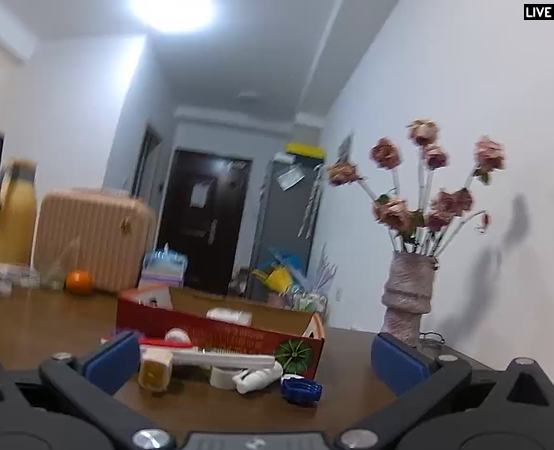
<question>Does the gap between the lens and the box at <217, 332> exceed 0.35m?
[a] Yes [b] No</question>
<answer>[a] Yes</answer>
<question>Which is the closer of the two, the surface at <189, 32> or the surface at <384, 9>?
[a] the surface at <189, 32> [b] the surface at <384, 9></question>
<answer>[b] the surface at <384, 9></answer>
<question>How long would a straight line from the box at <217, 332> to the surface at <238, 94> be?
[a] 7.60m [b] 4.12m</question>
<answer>[b] 4.12m</answer>
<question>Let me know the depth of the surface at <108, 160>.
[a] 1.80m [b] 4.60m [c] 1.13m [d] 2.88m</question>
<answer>[d] 2.88m</answer>
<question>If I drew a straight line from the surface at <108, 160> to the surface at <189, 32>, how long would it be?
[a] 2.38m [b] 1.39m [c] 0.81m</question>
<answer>[b] 1.39m</answer>
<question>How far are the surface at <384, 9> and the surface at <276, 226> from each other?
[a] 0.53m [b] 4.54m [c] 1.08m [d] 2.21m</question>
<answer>[d] 2.21m</answer>
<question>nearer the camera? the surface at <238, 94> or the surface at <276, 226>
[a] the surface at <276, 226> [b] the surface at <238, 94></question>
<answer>[a] the surface at <276, 226></answer>
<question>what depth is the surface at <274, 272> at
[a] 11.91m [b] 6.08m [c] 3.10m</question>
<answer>[c] 3.10m</answer>
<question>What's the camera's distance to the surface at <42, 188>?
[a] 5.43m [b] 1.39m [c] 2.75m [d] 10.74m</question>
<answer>[c] 2.75m</answer>
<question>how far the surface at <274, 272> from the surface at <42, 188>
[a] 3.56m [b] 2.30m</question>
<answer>[b] 2.30m</answer>
